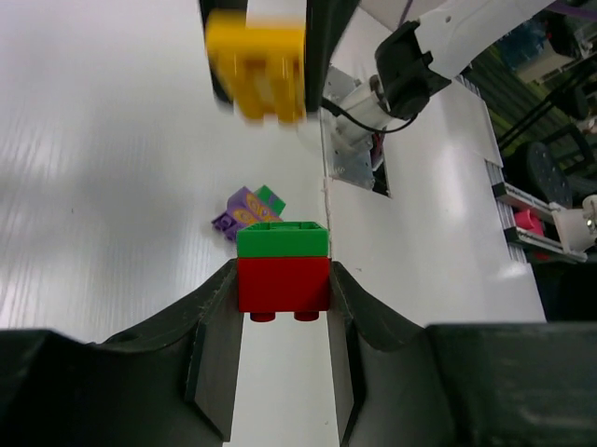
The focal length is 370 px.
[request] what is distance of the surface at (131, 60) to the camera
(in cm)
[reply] approximately 36.2 centimeters
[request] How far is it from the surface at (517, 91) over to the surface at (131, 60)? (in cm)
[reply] approximately 464.0 centimeters
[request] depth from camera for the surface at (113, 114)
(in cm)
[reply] approximately 33.3 centimeters
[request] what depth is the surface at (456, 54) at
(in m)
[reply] approximately 0.384 meters
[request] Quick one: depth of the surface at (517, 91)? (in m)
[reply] approximately 4.011 meters
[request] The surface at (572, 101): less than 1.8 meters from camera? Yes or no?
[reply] no
